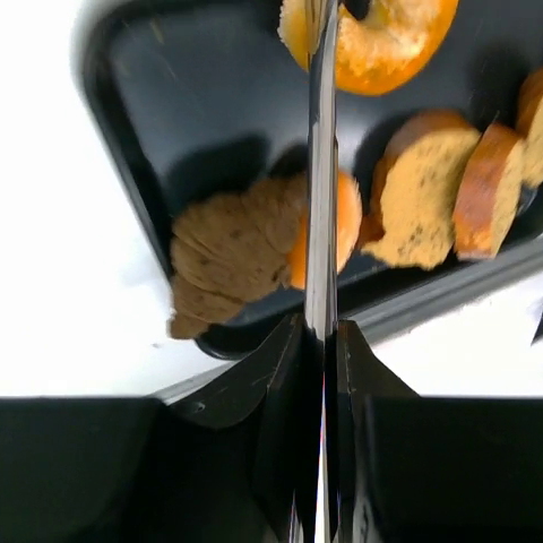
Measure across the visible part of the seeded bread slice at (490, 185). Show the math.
True span ≈ 10.0 cm
Edge pixels: (474, 258), (504, 127)
Span in pixels = √((504 - 474)² + (258 - 127)²) = 134 px
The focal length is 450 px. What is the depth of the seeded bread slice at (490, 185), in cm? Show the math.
Depth = focal length × true span / span in pixels = 450 × 10.0 / 134 = 33.6 cm
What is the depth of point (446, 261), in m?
0.387
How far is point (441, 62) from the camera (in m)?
0.295
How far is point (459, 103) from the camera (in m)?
0.319
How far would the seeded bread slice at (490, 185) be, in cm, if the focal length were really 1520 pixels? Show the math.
Depth = focal length × true span / span in pixels = 1520 × 10.0 / 134 = 113.4 cm
